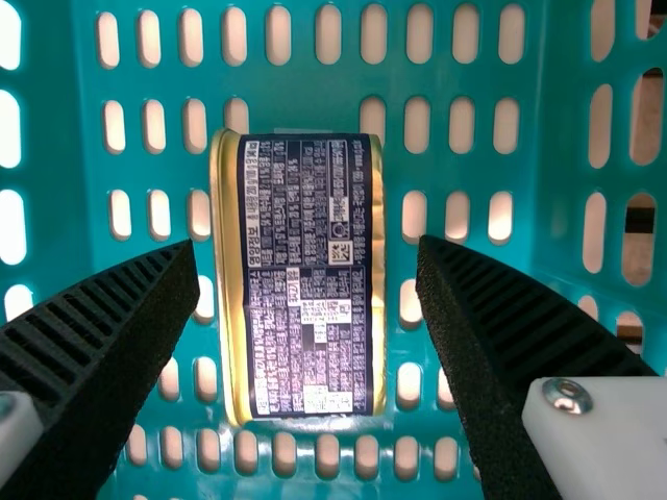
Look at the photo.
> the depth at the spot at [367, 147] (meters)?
Approximately 0.122 meters.
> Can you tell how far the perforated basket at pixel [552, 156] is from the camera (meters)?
Approximately 0.159 meters.
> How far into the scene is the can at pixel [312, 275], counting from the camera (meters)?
Approximately 0.122 meters.
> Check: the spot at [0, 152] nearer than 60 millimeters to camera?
Nope.
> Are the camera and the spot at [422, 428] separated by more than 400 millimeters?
Nope.
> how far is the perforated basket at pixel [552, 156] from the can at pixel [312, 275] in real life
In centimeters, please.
Approximately 10.9 centimeters.
